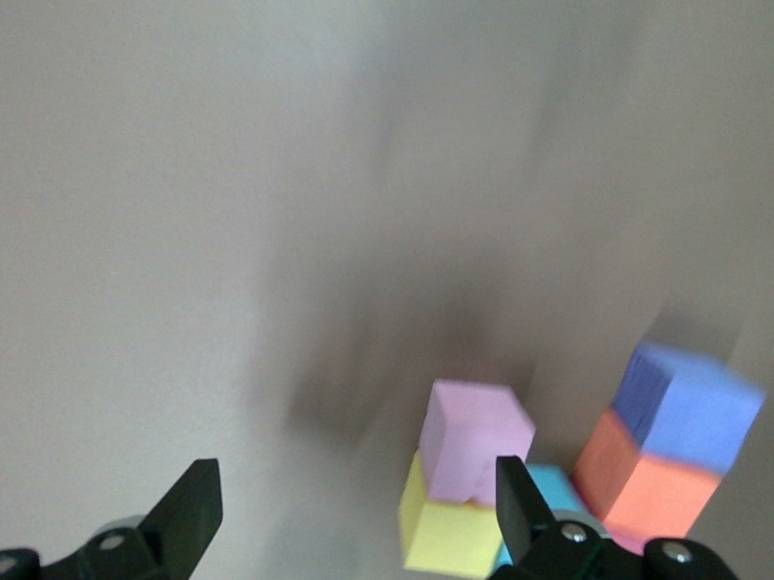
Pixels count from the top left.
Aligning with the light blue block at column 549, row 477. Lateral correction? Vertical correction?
Right: 14.2 centimeters and down: 11.4 centimeters
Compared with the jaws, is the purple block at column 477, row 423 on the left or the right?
Right
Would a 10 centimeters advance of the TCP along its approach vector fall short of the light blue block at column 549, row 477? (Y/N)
Y
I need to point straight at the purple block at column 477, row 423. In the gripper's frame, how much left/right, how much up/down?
Right: 6.9 centimeters and down: 4.3 centimeters
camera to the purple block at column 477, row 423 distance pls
30.5 centimeters
